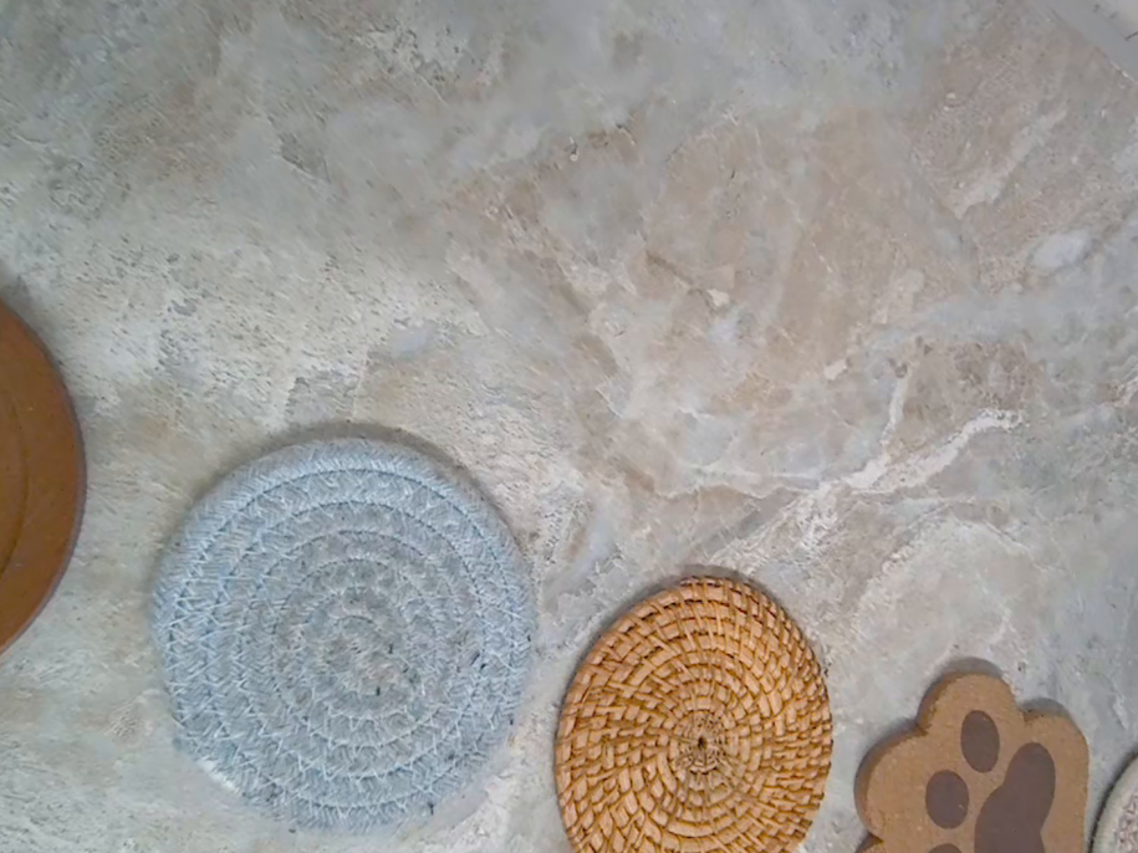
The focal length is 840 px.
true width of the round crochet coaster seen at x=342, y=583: 10.0 cm.
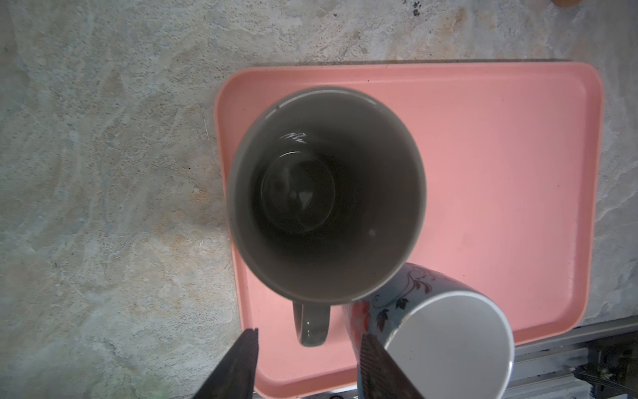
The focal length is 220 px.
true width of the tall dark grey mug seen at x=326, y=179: 8.1 cm.
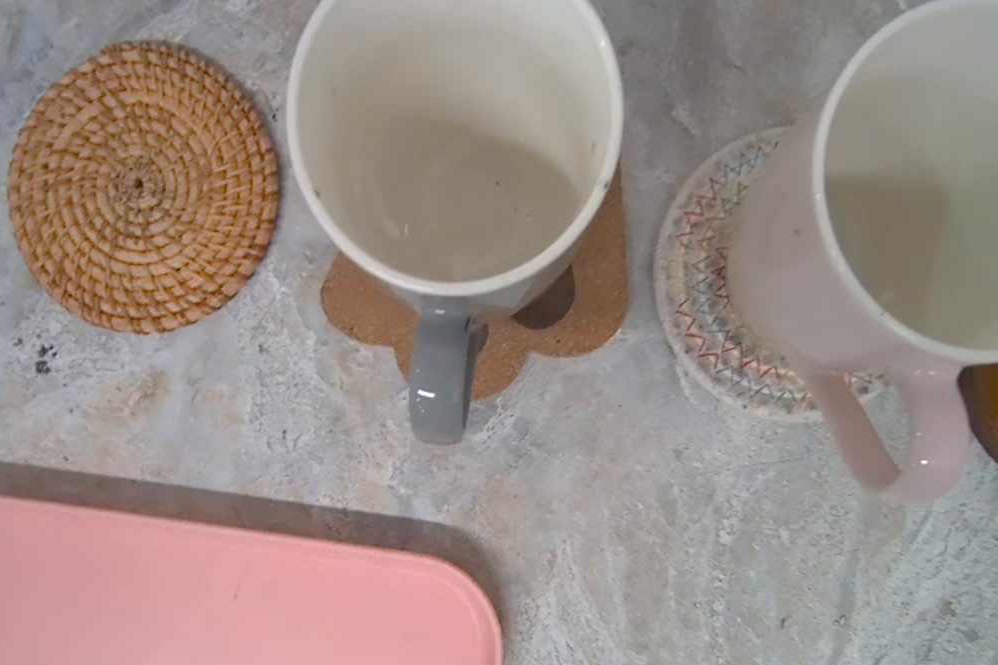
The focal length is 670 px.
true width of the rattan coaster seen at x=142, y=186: 10.8 cm.
